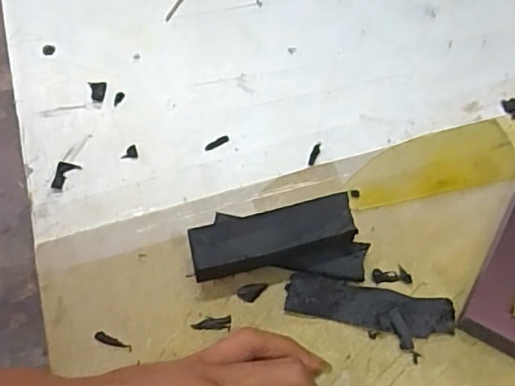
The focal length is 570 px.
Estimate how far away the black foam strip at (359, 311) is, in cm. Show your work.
Opposite edges: (285, 299), (454, 329)
Actual span ≈ 8.7 cm
Apparent span = √((454 - 285)² + (329 - 299)²) = 172 px
Depth = focal length × actual span / apparent span = 570 × 8.7 / 172 = 28.8 cm
